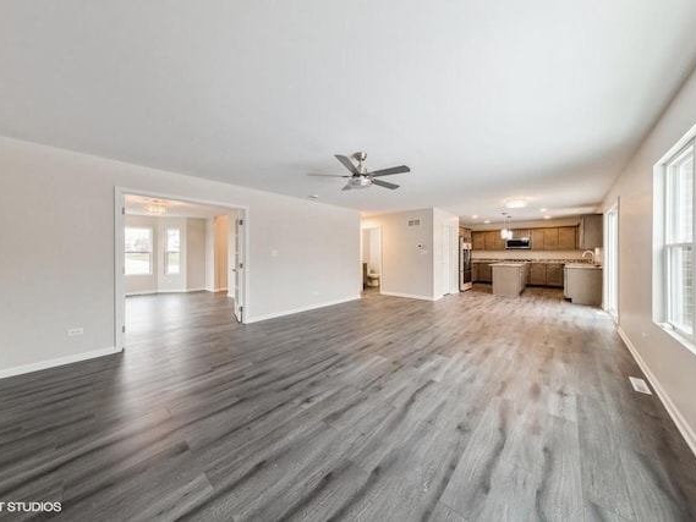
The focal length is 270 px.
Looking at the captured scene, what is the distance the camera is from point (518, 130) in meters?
2.63

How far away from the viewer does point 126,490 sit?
1.43 meters

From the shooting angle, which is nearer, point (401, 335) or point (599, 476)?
point (599, 476)

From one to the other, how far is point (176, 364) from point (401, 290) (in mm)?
5855

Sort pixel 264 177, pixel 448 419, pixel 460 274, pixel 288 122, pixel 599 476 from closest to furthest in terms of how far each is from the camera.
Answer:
pixel 599 476, pixel 448 419, pixel 288 122, pixel 264 177, pixel 460 274

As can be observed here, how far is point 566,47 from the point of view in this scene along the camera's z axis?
158 cm

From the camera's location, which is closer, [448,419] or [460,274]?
[448,419]

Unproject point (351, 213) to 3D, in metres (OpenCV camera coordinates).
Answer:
(0.10, -1.28, 7.19)

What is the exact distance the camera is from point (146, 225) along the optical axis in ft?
26.8

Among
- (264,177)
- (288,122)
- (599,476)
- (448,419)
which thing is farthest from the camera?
(264,177)

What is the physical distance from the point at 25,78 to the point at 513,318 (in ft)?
22.4

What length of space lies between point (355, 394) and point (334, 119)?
2.48 m

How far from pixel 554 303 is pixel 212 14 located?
8.19 meters

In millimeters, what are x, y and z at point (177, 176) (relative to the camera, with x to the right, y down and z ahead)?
(-2548, -1265, 4009)

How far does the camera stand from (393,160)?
11.3ft

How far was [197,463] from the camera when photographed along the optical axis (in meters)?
1.62

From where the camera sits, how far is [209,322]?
5040 mm

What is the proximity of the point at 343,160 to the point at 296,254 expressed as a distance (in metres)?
3.34

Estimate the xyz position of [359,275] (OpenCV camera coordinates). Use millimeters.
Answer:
(309, 414, 7579)

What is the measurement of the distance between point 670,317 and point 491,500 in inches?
101

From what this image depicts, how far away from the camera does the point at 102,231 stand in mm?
3355

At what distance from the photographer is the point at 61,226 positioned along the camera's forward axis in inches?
122

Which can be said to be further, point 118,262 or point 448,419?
point 118,262
